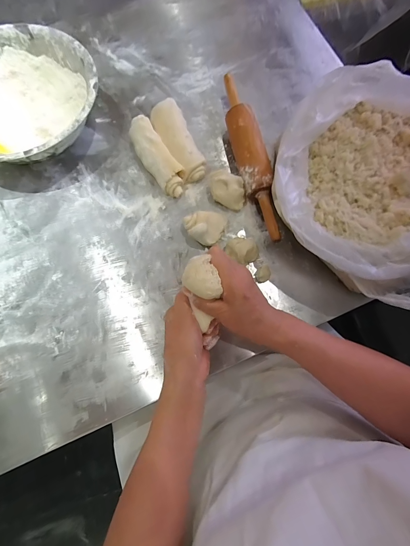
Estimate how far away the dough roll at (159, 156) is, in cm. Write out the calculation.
Edge pixels: (131, 121), (182, 193)
Real span ≈ 16.0 cm
Span in the image = √((182 - 131)² + (193 - 121)²) = 88 px
Focal length ≈ 280 px
Distance from the camera = focal length · real span / span in the image = 280 · 16.0 / 88 = 50.9 cm
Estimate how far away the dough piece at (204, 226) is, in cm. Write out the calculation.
Edge pixels: (183, 225), (226, 225)
Real span ≈ 7.4 cm
Span in the image = 226 - 183 = 43 px
Distance from the camera = focal length · real span / span in the image = 280 · 7.4 / 43 = 48.2 cm
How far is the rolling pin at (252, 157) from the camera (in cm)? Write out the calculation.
Edge pixels: (225, 75), (277, 240)
Real span ≈ 31.1 cm
Span in the image = √((277 - 225)² + (240 - 75)²) = 173 px
Distance from the camera = focal length · real span / span in the image = 280 · 31.1 / 173 = 50.3 cm
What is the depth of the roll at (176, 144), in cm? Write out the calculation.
Edge pixels: (159, 102), (198, 180)
Real span ≈ 16.1 cm
Span in the image = √((198 - 159)² + (180 - 102)²) = 87 px
Distance from the camera = focal length · real span / span in the image = 280 · 16.1 / 87 = 51.8 cm
